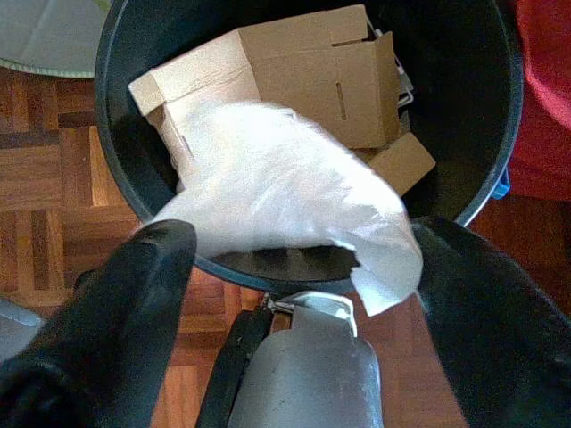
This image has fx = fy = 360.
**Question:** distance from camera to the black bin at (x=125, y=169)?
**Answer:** about 10.3 inches

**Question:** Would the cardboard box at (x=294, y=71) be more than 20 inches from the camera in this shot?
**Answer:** no

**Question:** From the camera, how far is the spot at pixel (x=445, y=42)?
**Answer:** about 12.0 inches

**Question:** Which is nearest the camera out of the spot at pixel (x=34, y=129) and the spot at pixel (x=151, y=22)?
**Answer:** the spot at pixel (x=151, y=22)

